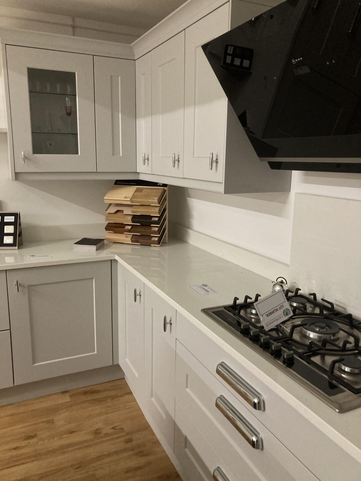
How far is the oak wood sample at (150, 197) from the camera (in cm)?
252.0
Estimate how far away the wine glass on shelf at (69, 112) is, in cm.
233.6
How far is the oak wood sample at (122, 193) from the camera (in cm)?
259.4
